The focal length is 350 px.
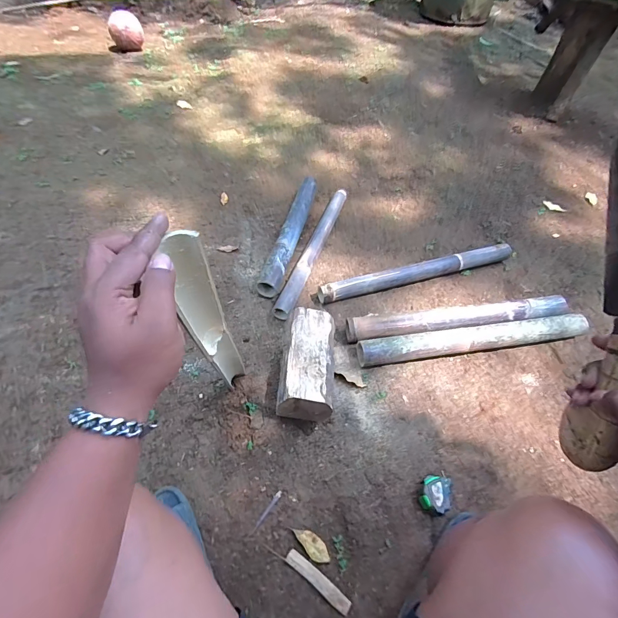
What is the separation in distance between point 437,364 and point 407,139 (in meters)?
1.230

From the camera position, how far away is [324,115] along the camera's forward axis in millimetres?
1857

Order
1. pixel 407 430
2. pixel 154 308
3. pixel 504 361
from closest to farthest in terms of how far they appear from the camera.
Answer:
1. pixel 154 308
2. pixel 407 430
3. pixel 504 361

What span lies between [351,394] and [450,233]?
2.673ft

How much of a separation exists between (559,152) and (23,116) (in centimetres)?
259.4

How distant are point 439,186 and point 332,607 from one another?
1481 millimetres

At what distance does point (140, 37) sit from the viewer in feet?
7.024

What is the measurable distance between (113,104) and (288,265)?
1.377 m

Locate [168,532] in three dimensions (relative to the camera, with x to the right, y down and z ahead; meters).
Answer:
(-0.143, 0.229, 0.360)

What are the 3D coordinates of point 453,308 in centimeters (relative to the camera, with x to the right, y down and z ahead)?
(43.2, -0.1, 105.3)

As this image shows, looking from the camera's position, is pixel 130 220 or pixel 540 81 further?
pixel 540 81

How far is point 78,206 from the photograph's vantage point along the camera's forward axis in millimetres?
1311

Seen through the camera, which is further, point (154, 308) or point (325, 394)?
point (325, 394)

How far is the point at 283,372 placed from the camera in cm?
83.7

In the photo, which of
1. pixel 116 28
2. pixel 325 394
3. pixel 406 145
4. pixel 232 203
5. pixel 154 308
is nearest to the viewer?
pixel 154 308

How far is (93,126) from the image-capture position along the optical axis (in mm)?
1613

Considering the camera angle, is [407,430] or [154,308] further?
[407,430]

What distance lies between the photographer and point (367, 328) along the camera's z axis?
0.993 meters

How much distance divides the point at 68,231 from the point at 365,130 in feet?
4.551

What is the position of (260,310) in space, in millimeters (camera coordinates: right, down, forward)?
(-150, 5, 1090)

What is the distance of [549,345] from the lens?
1.079 m

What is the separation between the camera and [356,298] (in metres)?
1.142

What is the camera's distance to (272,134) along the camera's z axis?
1.717 meters
